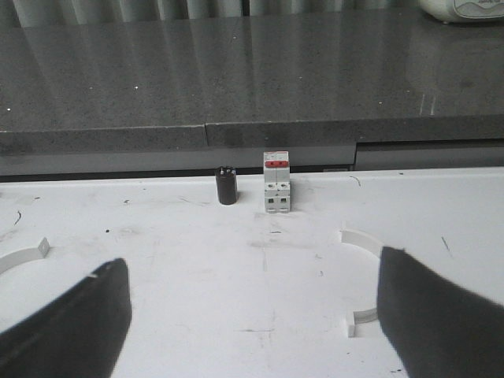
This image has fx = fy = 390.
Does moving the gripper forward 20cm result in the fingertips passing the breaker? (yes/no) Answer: no
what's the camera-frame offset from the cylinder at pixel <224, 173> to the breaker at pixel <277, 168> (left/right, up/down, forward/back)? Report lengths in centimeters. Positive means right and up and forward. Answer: (7, 1, -3)
